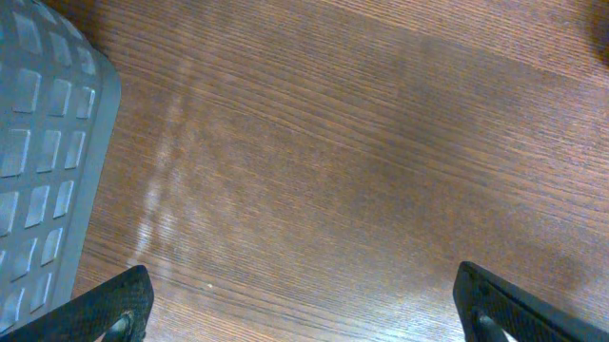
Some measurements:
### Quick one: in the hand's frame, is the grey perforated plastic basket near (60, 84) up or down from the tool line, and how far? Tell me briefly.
The gripper should go 3.8 centimeters up.

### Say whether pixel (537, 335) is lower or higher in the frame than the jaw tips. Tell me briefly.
In the frame, pixel (537, 335) appears lower than the jaw tips.

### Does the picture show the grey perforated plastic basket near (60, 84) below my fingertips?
No.

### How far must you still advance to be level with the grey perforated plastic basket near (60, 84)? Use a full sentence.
The axial distance from the jaws to the grey perforated plastic basket near (60, 84) is 11.8 centimeters.

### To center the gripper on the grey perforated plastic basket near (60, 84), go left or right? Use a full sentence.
To line up with the grey perforated plastic basket near (60, 84), the gripper must shift left.

